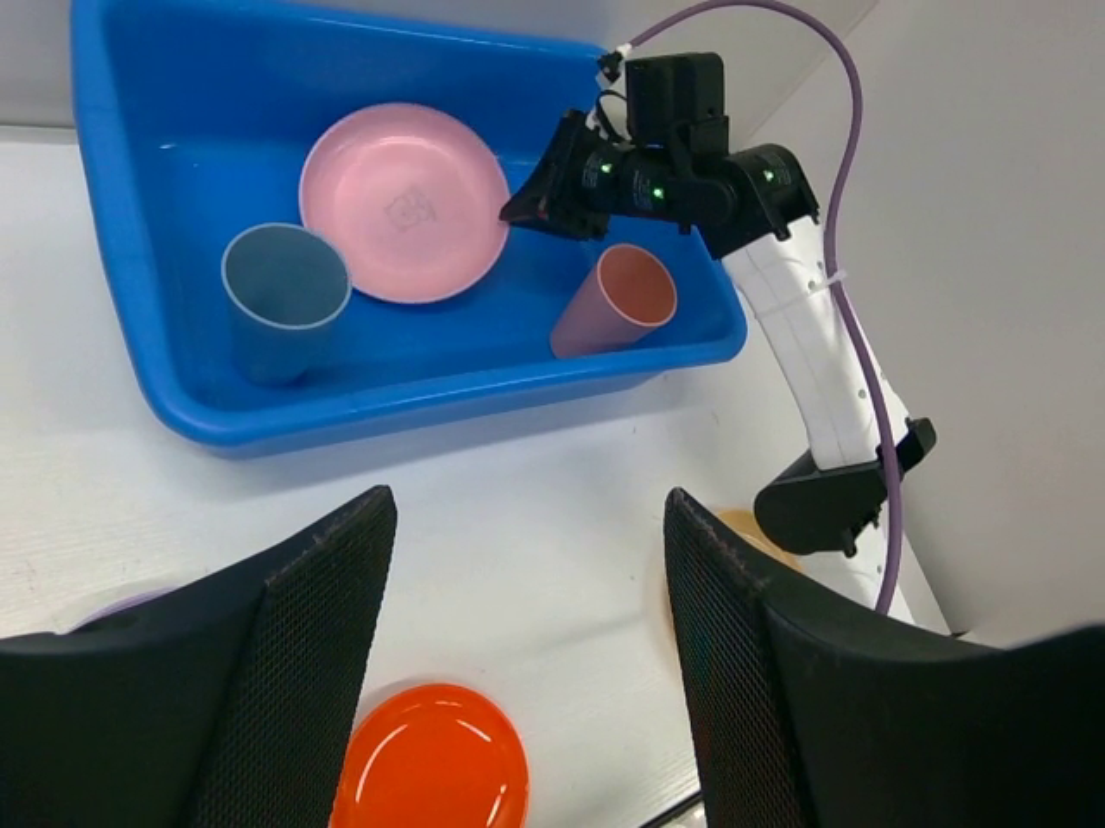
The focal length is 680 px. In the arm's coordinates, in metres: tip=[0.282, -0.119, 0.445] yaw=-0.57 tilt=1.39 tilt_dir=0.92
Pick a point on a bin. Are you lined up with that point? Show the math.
Bin: at (130, 259)
Where the gripper would land if it went straight down: (289, 687)
Error right in the image ≈ -0.155 m
Error up in the image ≈ 0.226 m
Image right, in the arm's axes = (cos(yaw), sin(yaw)) = (cos(-0.57), sin(-0.57)) = (0.842, -0.540)
Image up, in the arm's axes = (-sin(yaw), cos(yaw)) = (0.540, 0.842)
Move = error right × image right + error up × image up = -0.155 × (0.842, -0.540) + 0.226 × (0.540, 0.842) = (-0.008, 0.274) m
Target = tip + move = (0.282, -0.119) + (-0.008, 0.274) = (0.274, 0.155) m
Length of the move = √((-0.008)² + 0.274²) = 0.274 m
Lined up (within 0.02 m)? 0.274 ≥ 0.02, so no
